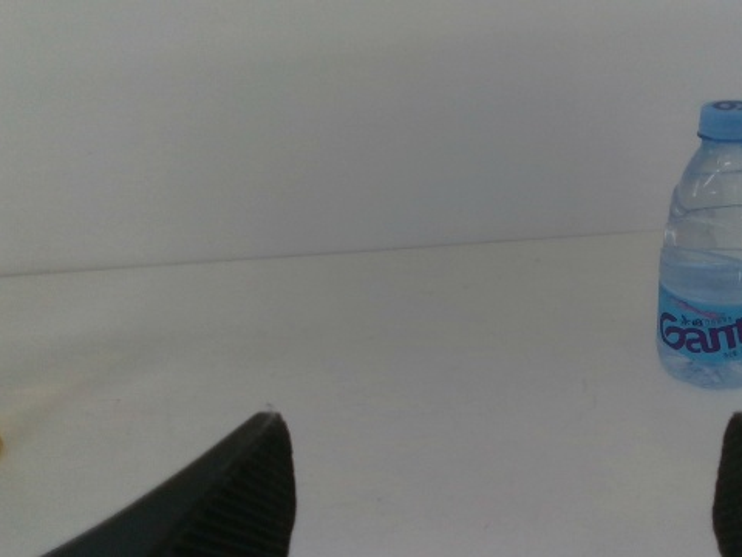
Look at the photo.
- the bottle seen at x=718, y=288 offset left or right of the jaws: right by 12.9 cm
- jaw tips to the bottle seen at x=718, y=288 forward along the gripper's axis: 25.7 cm
